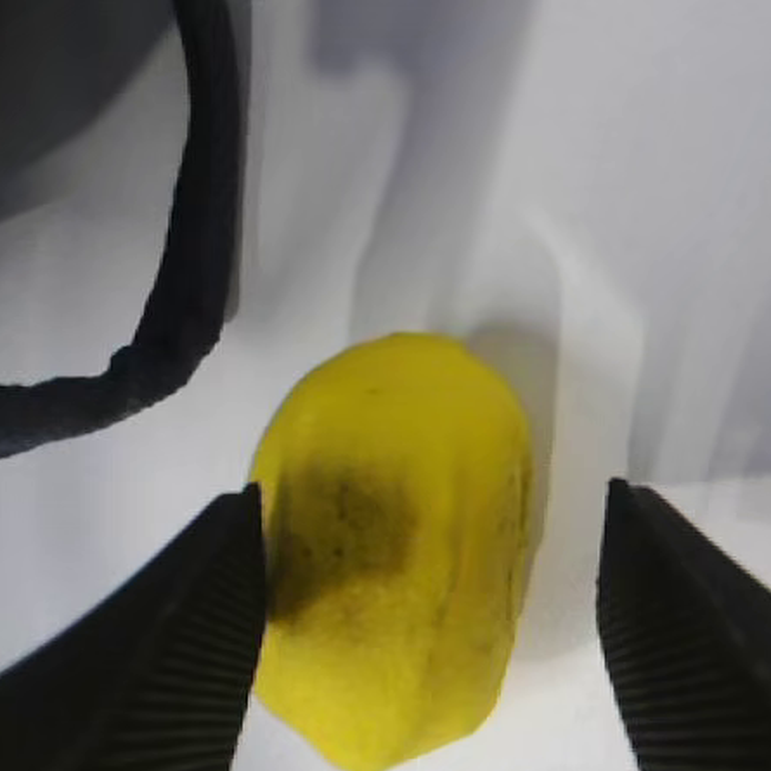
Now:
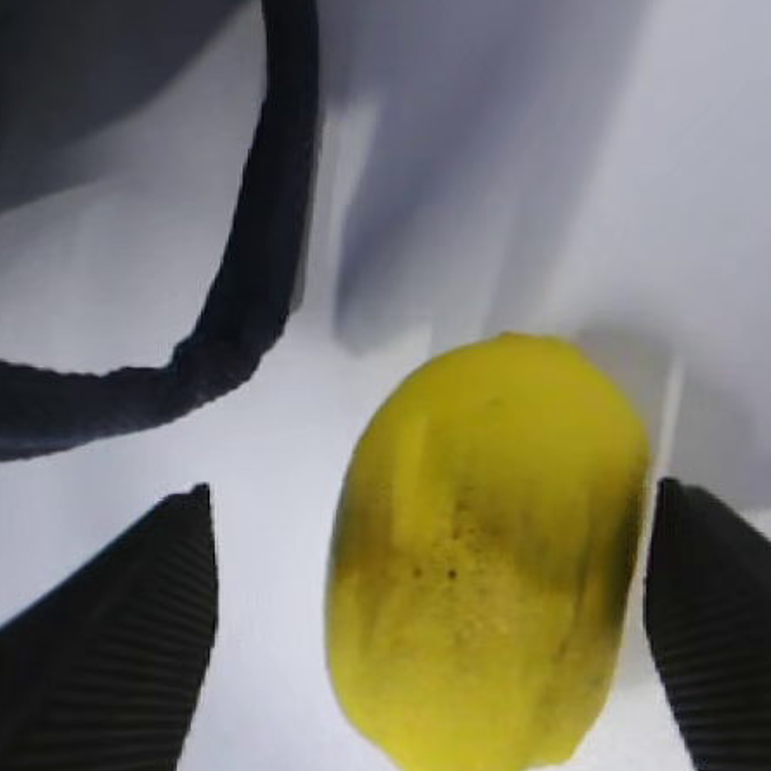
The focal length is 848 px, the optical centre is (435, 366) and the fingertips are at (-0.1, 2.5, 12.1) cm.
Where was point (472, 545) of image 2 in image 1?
[355, 524]
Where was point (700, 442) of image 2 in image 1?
[592, 426]
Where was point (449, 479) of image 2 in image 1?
[334, 464]
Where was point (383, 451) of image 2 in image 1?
[278, 444]
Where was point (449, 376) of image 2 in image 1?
[340, 374]
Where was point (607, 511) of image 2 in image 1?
[484, 489]
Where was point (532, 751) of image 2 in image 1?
[423, 717]
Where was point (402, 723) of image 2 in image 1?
[304, 699]
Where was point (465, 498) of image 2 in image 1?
[347, 480]
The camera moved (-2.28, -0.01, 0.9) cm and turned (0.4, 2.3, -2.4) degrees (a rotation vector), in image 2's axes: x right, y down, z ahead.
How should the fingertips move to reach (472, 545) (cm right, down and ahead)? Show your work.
Same point in image 1: (355, 524)
Lens distortion: small
Without the rotation = (355, 524) rotated by (-0.4, -2.3, 2.4) degrees = (314, 527)
Disparity in x = 314 - 472 = -158 px
Pixels from centre = 314 - 435 = -121 px
Depth = (focal length * move right - pixels from centre * move ahead) / disparity = (848 * (-2.28) - (-121) * 0.9) / (-158) = (-1933.44 - (-108.9)) / (-158) = -1824.54 / (-158) = 11.5 cm
Right of the camera = (x - centre x) * depth / focal length = (472 - 435) * 11.5 / 848 = 0.5 cm
Down from the camera = (y - centre y) * depth / focal length = (545 - 366) * 11.5 / 848 = 2.4 cm
From the fingertips = (right, down, depth) - fingertips = (0.5, 2.4, 11.5) - (-0.1, 2.5, 12.1) = (0.6, -0.1, -0.6) cm
Would the fingertips close on that exact spot? yes
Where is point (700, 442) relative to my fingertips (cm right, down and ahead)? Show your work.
Same point in image 1: (592, 426)
Lens distortion: small
Without the rotation = (592, 426) rotated by (-0.4, -2.3, 2.4) degrees = (554, 437)
Disparity in x = 554 - 700 = -146 px
Pixels from centre = 554 - 435 = 119 px
Depth = (focal length * move right - pixels from centre * move ahead) / disparity = (848 * (-2.28) - 119 * 0.9) / (-146) = (-1933.44 - 107.1) / (-146) = -2040.54 / (-146) = 14.0 cm
Right of the camera = (x - centre x) * depth / focal length = (700 - 435) * 14.0 / 848 = 4.4 cm
Down from the camera = (y - centre y) * depth / focal length = (442 - 366) * 14.0 / 848 = 1.3 cm
From the fingertips = (right, down, depth) - fingertips = (4.4, 1.3, 14.0) - (-0.1, 2.5, 12.1) = (4.5, -1.2, 1.9) cm
Would the fingertips close on that exact spot? no
